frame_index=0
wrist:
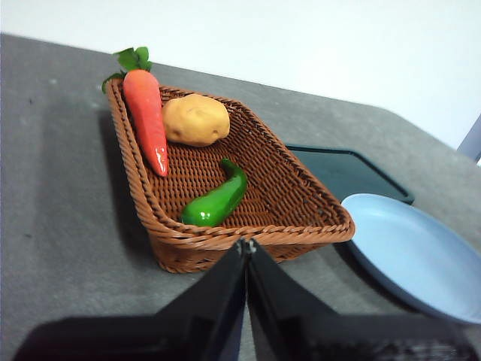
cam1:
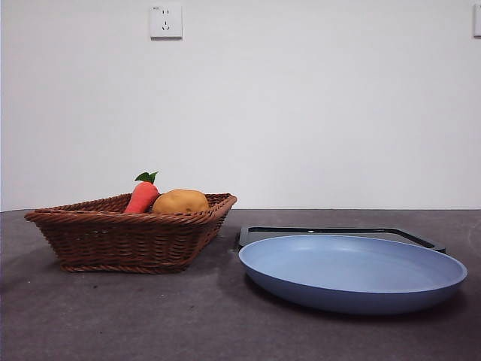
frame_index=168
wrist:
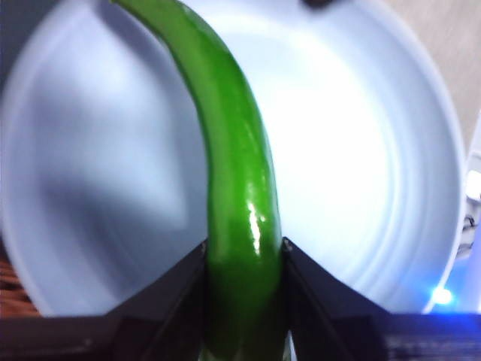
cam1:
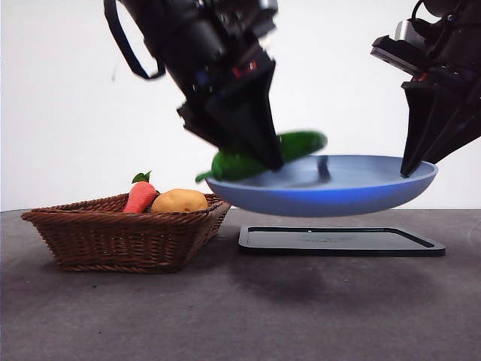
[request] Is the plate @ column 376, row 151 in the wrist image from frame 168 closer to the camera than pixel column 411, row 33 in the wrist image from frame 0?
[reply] Yes.
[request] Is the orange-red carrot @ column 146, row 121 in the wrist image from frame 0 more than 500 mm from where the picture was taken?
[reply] No.
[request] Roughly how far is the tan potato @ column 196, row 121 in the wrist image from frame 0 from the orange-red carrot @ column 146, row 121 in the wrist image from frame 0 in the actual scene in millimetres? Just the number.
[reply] 59
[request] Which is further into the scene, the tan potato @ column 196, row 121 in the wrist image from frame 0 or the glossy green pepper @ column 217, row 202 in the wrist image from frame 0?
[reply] tan potato
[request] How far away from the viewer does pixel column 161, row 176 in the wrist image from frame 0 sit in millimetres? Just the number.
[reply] 354
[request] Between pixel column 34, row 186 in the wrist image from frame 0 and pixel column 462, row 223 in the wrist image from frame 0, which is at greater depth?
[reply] pixel column 462, row 223 in the wrist image from frame 0
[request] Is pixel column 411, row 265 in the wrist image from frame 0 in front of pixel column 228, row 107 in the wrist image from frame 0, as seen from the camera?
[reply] Yes.
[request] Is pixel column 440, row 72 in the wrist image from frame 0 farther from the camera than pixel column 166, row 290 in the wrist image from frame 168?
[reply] Yes.
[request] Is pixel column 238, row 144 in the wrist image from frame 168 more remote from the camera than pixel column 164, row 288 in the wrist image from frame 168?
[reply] Yes.
